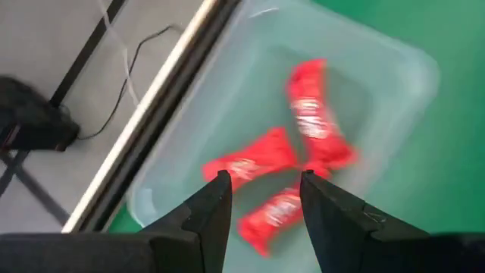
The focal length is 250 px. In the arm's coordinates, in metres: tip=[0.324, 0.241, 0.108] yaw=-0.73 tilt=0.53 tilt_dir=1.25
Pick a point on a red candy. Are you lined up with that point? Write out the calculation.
Red candy: at (268, 156)
Spot straight below the gripper: (285, 177)
Offset right in the picture ≈ -0.011 m
Offset up in the picture ≈ 0.017 m
Picture right, in the arm's axes = (cos(yaw), sin(yaw)) = (cos(-0.73), sin(-0.73)) = (0.745, -0.667)
Picture up, in the arm's axes = (-sin(yaw), cos(yaw)) = (0.667, 0.745)
Move = offset right * picture right + offset up * picture up = -0.011 * (0.745, -0.667) + 0.017 * (0.667, 0.745) = (0.003, 0.020) m
Target = tip + move = (0.324, 0.241) + (0.003, 0.020) = (0.327, 0.261) m
Length of the move = sqrt(0.003^2 + 0.020^2) = 0.02022 m
Lined up (within 0.02 m)? 0.02022 >= 0.02, so no
